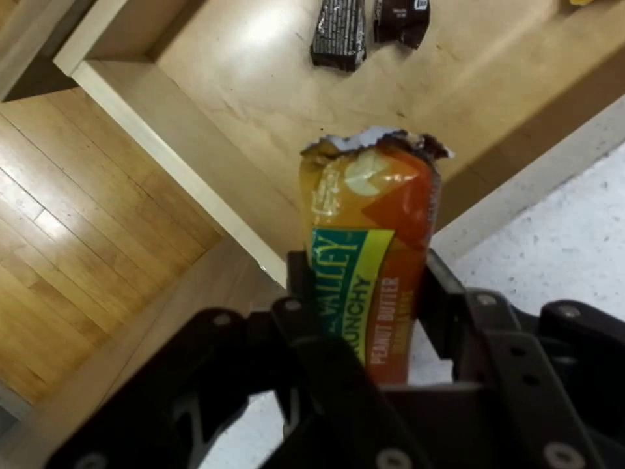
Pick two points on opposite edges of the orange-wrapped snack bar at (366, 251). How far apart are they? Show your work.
True span ≈ 3.7 cm
Endpoints: (306, 239), (424, 263)
Span in pixels = √((424 - 306)² + (263 - 239)²) = 120 px
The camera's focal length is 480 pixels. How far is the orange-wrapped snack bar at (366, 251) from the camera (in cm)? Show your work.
Distance from the camera = focal length × true span / span in pixels = 480 × 3.7 / 120 = 14.8 cm
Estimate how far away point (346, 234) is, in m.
0.140
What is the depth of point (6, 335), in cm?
139.9
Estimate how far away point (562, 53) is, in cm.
30.4
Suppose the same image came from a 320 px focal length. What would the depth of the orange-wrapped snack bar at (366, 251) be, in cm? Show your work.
Distance from the camera = focal length × true span / span in pixels = 320 × 3.7 / 120 = 9.9 cm
